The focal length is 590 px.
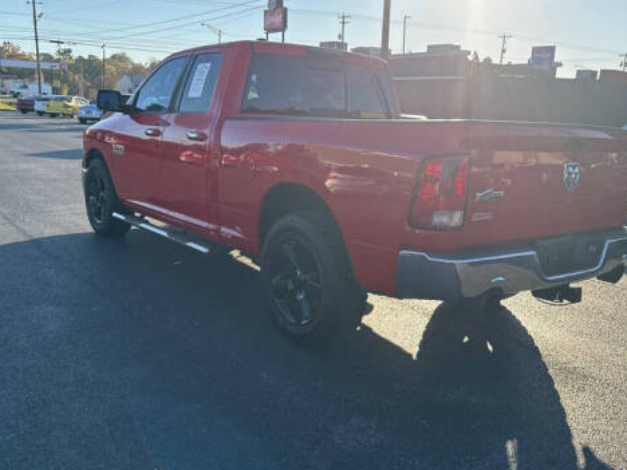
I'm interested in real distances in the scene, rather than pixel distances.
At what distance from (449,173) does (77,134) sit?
2502 centimetres

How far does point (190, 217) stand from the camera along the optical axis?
5.12 m

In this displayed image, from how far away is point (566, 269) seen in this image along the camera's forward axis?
11.6ft

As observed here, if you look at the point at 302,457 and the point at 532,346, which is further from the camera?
the point at 532,346

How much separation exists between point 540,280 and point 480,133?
3.07 ft

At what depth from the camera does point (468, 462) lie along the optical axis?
8.90 feet

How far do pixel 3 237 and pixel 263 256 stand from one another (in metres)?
4.05

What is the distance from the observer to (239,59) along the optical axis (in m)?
4.66

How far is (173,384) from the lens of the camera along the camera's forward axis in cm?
338

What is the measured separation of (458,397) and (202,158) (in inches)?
106

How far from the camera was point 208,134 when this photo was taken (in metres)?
4.65

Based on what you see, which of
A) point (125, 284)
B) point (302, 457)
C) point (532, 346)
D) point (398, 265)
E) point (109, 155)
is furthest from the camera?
point (109, 155)

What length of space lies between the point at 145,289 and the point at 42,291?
0.83 metres

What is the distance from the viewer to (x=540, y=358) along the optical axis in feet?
12.8

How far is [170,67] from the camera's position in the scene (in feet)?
18.4

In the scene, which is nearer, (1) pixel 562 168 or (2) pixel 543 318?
(1) pixel 562 168

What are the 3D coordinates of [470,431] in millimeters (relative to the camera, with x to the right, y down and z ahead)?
(800, 1000, 2976)

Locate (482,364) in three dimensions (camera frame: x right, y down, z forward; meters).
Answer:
(1.09, 0.84, 3.77)

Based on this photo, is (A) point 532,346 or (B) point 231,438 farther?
(A) point 532,346

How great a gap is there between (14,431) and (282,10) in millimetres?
32482

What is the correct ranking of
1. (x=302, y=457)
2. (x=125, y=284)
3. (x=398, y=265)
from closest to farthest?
1. (x=302, y=457)
2. (x=398, y=265)
3. (x=125, y=284)

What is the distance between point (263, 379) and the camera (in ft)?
11.5

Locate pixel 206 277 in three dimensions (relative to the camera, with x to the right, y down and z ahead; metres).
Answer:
(-0.99, 0.40, 5.47)
